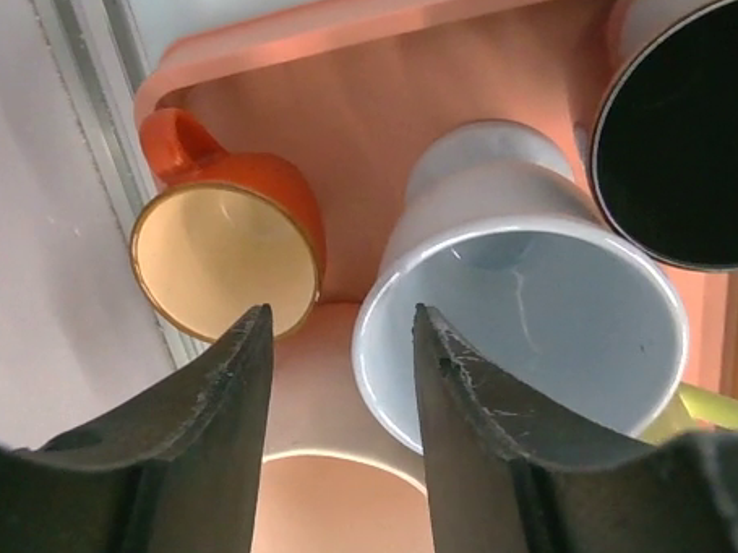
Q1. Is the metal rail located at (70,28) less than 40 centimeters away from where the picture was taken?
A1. yes

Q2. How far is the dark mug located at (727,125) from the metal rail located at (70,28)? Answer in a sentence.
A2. The estimated distance from the metal rail located at (70,28) to the dark mug located at (727,125) is 27.3 centimeters.

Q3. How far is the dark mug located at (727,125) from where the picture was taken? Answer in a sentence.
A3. The distance from the camera to the dark mug located at (727,125) is 18.8 centimeters.

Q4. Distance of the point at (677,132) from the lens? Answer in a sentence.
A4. The range from the camera to the point at (677,132) is 20.2 centimeters.

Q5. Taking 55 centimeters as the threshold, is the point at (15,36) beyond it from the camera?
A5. no

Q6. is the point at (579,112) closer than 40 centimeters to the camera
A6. yes

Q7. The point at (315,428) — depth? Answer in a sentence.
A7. In this image, the depth of the point at (315,428) is roughly 20.9 centimeters.

